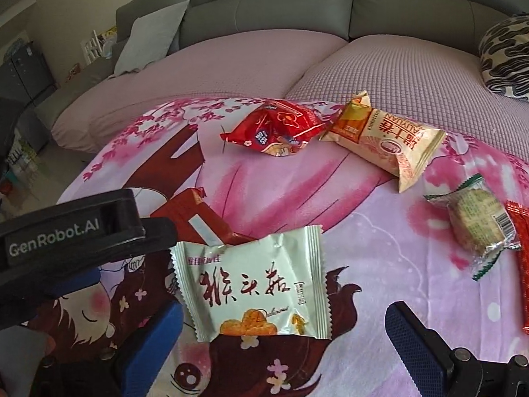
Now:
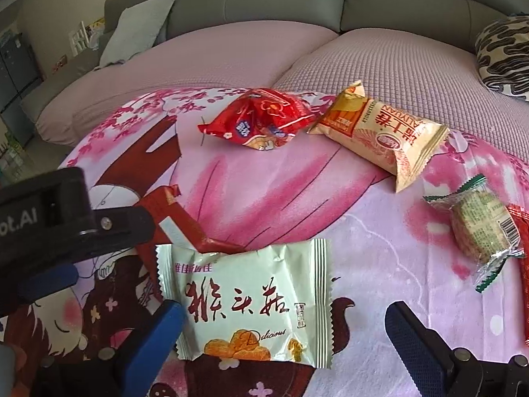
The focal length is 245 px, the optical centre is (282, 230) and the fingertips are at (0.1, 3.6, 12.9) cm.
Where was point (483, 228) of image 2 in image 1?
[478, 223]
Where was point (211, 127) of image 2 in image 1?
[232, 135]
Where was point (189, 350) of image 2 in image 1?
[206, 333]
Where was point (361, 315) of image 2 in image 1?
[367, 299]
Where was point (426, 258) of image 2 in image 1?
[426, 250]
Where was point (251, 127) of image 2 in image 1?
[268, 135]
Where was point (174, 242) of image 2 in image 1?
[202, 236]
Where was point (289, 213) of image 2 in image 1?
[304, 212]
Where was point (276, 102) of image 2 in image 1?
[290, 113]
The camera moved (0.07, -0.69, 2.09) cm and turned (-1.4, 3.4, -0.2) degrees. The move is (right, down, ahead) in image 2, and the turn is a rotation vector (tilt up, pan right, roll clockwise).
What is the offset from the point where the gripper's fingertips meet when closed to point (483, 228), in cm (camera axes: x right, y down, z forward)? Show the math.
Match in image 1: (478, 223)
Lens distortion: large, but it has little effect on this depth
With the camera's turn undone = (478, 223) rotated by (1.4, -3.4, 0.2) degrees = (455, 218)
Disparity in x = 455 - 483 = -28 px
Pixels from centre = 455 - 282 = 173 px
Depth = (focal length * move right - pixels from centre * move ahead) / disparity = (245 * 0.07 - 173 * 2.09) / (-28) = (17.15 - 361.57) / (-28) = -344.42 / (-28) = 12.3 cm
Right of the camera: about 13.4 cm
Down from the camera: about -0.1 cm
From the fingertips = (right, down, depth) - fingertips = (13.4, -0.1, 12.3) - (0.1, 3.6, 12.9) = (13.3, -3.7, -0.6) cm
Between the fingers? no
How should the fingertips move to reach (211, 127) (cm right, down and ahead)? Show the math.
Match in image 1: (232, 135)
Lens distortion: too large to triangulate
Estimated depth: about 17.4 cm
Right of the camera: about -5.5 cm
Down from the camera: about -8.1 cm
From the fingertips = (right, down, depth) - fingertips = (-5.5, -8.1, 17.4) - (0.1, 3.6, 12.9) = (-5.6, -11.7, 4.5) cm
Between the fingers? no
